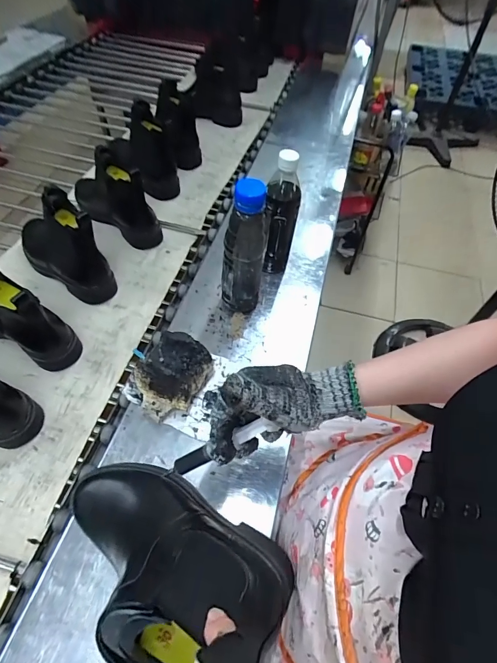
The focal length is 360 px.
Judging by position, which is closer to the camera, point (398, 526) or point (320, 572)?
point (398, 526)

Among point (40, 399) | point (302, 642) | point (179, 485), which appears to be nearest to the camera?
point (302, 642)

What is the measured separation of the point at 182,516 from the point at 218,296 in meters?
0.368

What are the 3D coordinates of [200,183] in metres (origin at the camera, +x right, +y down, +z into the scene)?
(-0.116, -0.361, 0.883)

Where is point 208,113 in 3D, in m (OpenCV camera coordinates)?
(-0.115, -0.628, 1.042)

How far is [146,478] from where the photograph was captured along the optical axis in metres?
0.390

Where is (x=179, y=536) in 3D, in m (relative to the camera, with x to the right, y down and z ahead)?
(-0.063, 0.187, 0.331)

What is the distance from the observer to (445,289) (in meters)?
1.780

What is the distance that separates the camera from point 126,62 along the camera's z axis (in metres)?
1.357

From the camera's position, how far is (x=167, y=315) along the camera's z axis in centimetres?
64.5

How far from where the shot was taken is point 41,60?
1247 mm

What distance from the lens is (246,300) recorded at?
588 mm

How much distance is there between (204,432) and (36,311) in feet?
0.885

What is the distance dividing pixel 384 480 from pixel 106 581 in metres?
0.314

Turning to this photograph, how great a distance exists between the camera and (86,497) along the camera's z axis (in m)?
0.385

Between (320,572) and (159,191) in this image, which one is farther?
(159,191)

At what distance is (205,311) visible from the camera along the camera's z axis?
1.999ft

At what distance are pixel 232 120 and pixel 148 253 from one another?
0.586 meters

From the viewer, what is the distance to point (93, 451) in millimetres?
503

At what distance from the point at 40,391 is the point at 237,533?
0.369m

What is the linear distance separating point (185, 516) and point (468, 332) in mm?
330

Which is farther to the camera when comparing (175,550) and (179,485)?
(179,485)

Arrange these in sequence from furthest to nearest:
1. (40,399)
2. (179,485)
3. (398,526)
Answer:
1. (40,399)
2. (179,485)
3. (398,526)
